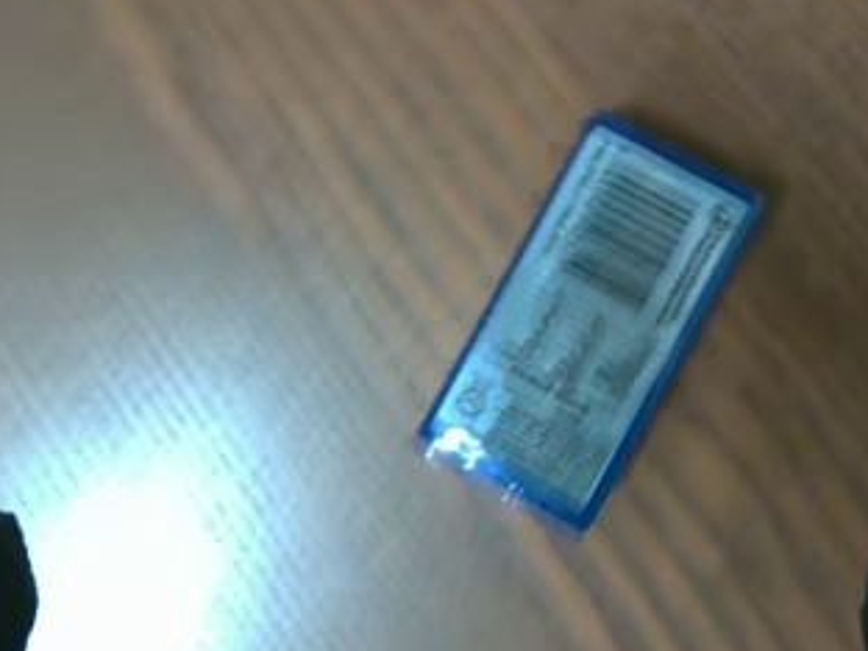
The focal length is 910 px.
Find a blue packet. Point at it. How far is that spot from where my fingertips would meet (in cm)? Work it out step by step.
Where the fingertips would meet: pixel (434, 562), depth: about 9.5 cm
Blue packet: pixel (610, 287), depth: about 18.5 cm
Ahead = object depth - fingertip depth = 18.5 - 9.5 = 9.0 cm
Right of the fingertips: about 3.5 cm
Down from the fingertips: about -2.5 cm
Total distance = sqrt(ahead^2 + right^2 + down^2) = sqrt(9.0^2 + 3.5^2 + (-2.5)^2) = 10.0 cm
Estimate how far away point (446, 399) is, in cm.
18.4
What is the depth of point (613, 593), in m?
0.201
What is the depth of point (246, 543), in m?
0.209
